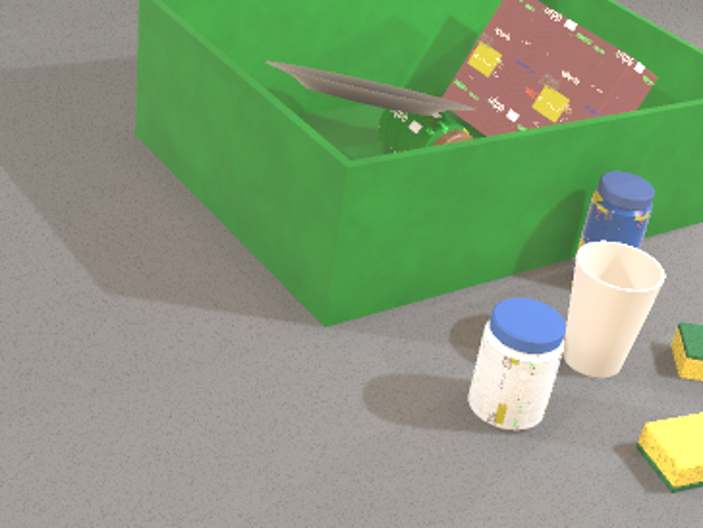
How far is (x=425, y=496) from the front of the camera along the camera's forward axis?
90.0 centimetres

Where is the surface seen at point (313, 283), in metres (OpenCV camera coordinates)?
(-0.034, 0.018, 1.074)

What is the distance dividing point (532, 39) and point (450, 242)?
391mm

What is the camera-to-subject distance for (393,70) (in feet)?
4.88

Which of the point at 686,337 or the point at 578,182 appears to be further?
the point at 578,182

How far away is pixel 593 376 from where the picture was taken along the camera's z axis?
106.2cm

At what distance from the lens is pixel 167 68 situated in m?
1.24

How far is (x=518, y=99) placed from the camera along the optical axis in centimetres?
137.6

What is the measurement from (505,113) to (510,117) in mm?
11

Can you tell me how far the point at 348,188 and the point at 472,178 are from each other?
5.66 inches

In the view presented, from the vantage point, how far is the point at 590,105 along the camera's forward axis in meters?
1.30

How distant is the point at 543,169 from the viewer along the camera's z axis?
3.717 ft

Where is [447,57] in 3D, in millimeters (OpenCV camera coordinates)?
(128, -276, 1528)

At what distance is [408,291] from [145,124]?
387mm

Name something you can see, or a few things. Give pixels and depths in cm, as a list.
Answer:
- cup [607,306]: 100.9 cm

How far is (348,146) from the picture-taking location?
54.65 inches
